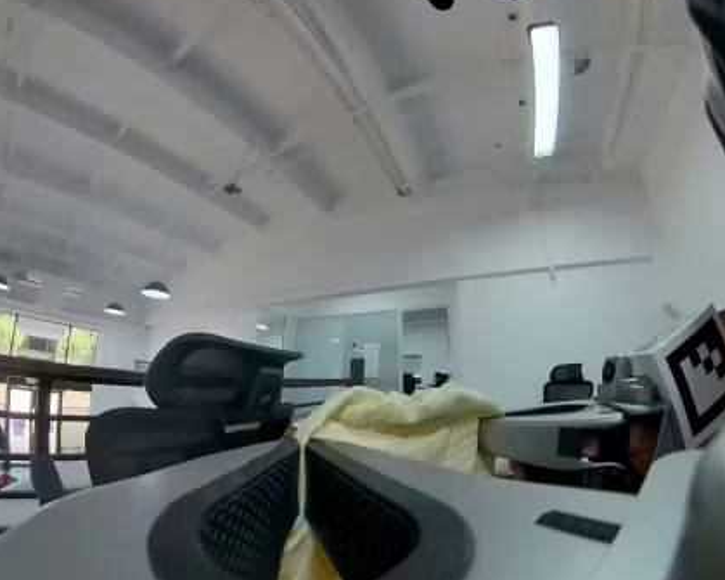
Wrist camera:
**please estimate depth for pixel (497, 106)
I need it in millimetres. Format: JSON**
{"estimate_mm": 2388}

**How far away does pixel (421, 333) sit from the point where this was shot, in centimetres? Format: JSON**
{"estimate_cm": 564.0}

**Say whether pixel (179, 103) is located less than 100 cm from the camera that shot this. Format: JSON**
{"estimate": false}

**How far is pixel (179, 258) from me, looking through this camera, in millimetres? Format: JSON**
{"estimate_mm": 5517}

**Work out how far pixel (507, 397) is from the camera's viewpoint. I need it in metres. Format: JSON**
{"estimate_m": 2.857}

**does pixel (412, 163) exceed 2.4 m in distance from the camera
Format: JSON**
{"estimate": true}

